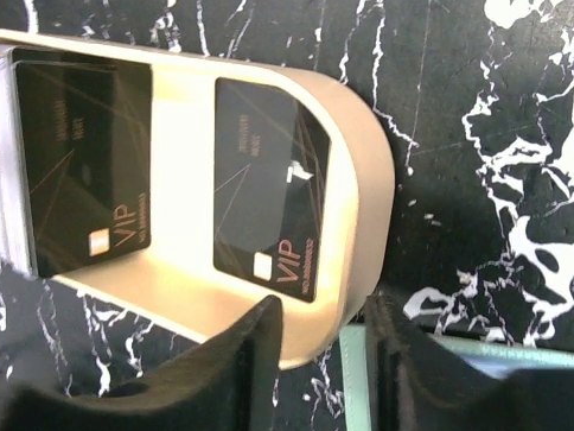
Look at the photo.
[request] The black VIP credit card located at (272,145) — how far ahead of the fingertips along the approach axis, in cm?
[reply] 6.8 cm
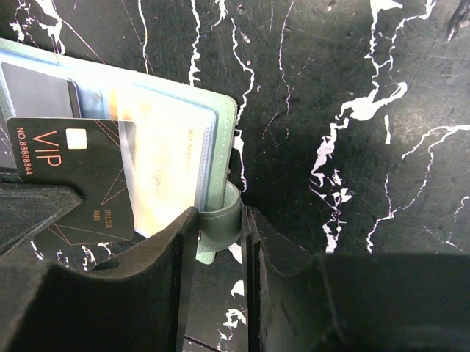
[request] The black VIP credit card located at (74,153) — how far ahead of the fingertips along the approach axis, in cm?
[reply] 2.1 cm
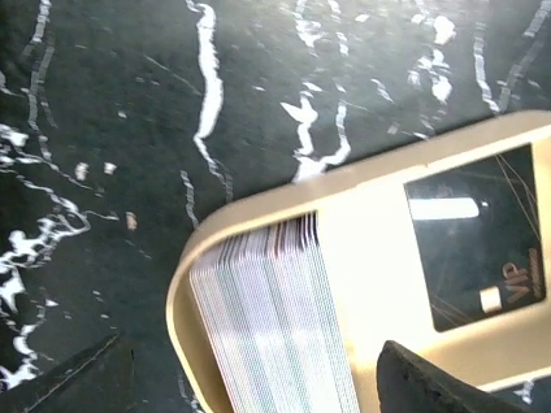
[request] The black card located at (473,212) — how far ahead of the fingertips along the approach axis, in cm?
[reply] 8.4 cm
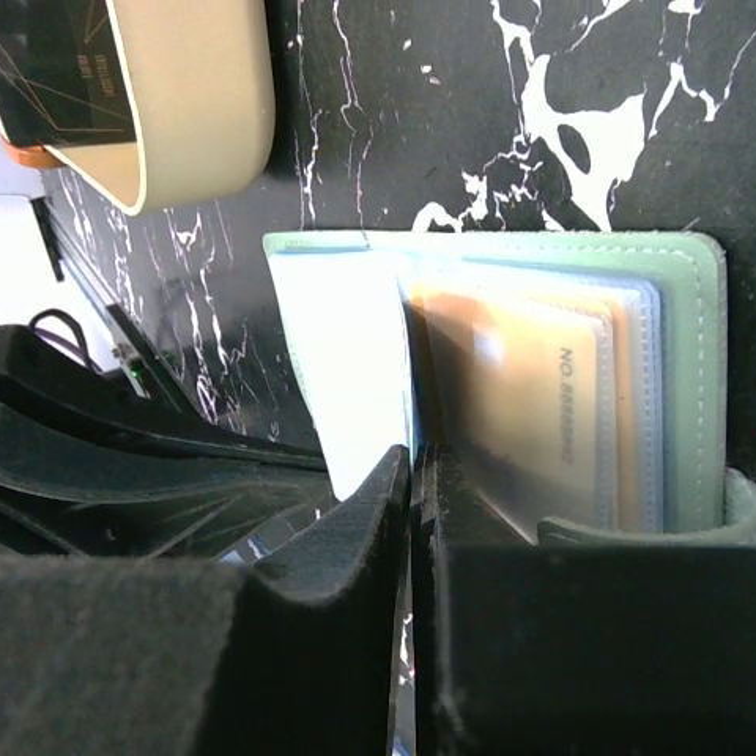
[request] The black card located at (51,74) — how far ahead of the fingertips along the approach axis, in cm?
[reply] 15.9 cm
